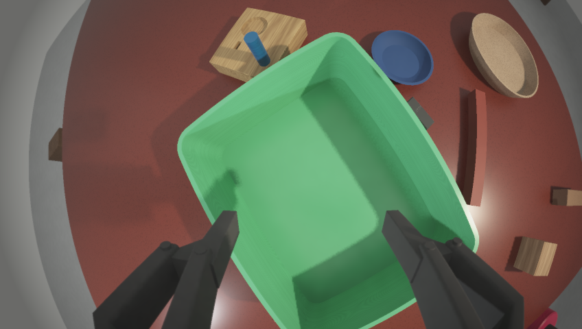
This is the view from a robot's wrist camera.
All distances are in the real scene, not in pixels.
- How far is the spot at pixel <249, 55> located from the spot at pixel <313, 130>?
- Approximately 11.1cm
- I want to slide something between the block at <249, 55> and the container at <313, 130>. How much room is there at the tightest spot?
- Approximately 2.1cm
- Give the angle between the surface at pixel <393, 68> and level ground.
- Approximately 0 deg
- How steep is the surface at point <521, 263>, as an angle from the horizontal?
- Approximately 90 deg
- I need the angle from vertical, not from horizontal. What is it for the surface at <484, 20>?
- Approximately 18 deg
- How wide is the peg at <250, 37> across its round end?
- Approximately 1.4cm
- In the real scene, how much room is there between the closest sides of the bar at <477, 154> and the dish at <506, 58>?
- Approximately 3.0cm
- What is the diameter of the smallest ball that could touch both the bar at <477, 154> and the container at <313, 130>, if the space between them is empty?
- Approximately 3.9cm
